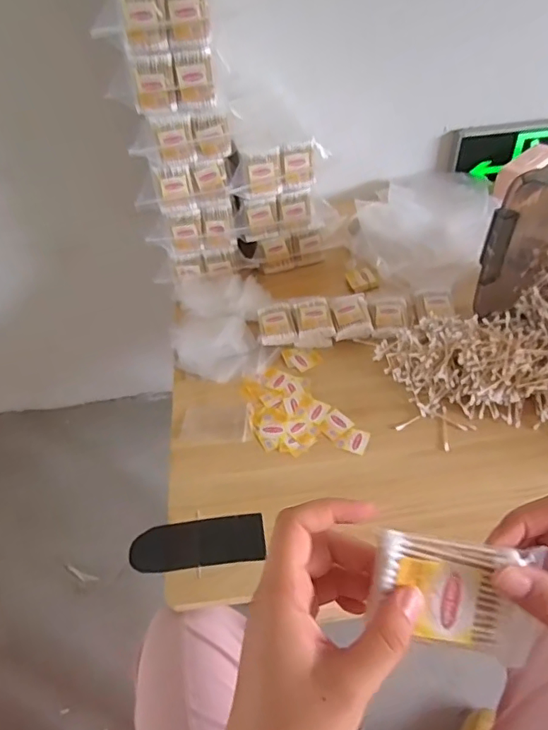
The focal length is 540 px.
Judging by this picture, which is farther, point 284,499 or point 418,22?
point 418,22

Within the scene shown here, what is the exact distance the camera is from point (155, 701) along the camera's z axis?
0.559m

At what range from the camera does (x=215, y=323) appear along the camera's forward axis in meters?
0.872

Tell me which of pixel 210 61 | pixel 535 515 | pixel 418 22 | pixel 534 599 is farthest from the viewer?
pixel 418 22

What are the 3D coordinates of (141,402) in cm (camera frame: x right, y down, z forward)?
(-35.2, 10.3, 143.9)

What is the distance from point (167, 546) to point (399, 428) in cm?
34.2

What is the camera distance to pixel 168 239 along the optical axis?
921 millimetres

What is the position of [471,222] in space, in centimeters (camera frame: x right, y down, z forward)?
(34.5, -24.7, 97.4)

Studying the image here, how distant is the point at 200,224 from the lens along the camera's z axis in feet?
2.988

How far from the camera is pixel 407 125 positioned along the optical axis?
3.624 feet

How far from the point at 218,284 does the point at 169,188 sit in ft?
0.548

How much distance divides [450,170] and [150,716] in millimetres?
1059

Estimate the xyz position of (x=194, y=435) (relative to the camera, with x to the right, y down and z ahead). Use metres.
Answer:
(-0.113, 0.102, 0.768)

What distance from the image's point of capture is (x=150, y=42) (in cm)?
73.2

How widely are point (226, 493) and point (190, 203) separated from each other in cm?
46.8

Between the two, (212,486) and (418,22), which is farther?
(418,22)

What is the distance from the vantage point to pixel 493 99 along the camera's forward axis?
1.165 metres

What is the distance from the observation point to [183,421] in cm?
77.5

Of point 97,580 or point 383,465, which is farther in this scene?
point 97,580

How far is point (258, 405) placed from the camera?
788mm

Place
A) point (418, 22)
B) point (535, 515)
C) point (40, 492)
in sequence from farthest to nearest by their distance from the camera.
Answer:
1. point (40, 492)
2. point (418, 22)
3. point (535, 515)

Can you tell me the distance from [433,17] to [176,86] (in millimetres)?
552

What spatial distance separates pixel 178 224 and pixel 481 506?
0.628 metres
